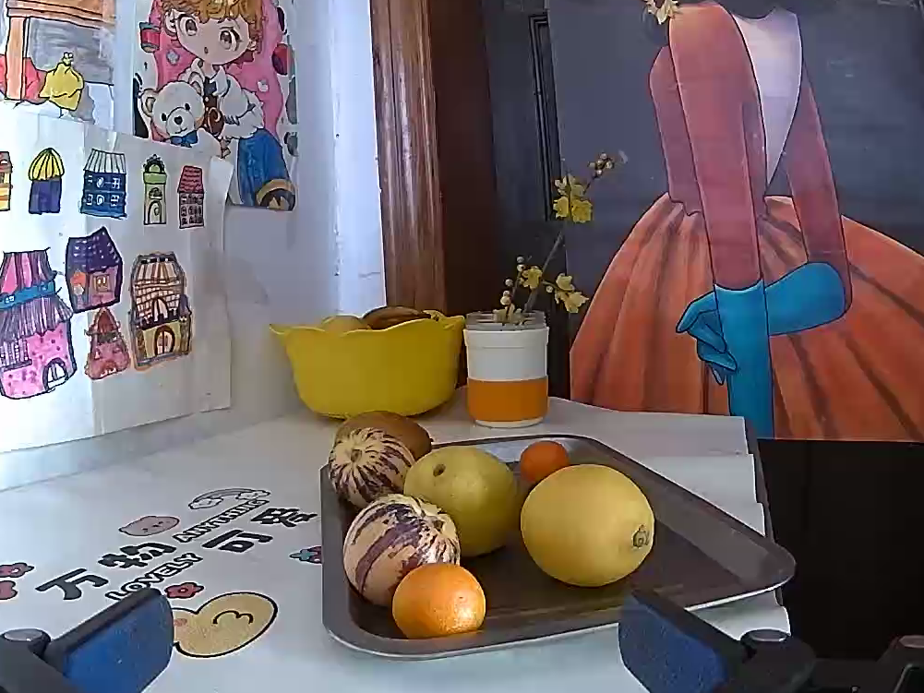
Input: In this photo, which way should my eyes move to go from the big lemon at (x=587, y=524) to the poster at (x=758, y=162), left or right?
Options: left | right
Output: right
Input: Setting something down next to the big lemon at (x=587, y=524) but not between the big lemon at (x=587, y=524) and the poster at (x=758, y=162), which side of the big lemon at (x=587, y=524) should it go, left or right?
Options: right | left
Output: left
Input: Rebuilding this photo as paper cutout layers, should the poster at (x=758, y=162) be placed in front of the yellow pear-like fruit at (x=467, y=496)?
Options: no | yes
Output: no
